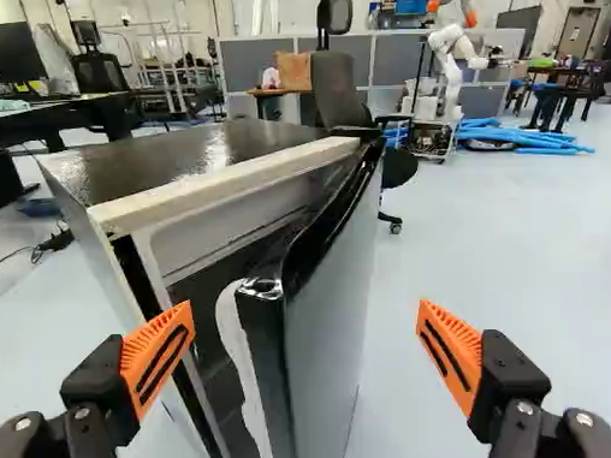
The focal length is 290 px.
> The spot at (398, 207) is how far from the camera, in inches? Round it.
86
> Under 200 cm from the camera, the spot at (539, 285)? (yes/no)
yes
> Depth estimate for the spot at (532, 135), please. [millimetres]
3310
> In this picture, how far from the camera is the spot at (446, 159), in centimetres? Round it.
319
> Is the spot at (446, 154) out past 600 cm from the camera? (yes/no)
no
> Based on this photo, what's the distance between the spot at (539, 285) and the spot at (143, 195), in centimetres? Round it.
172
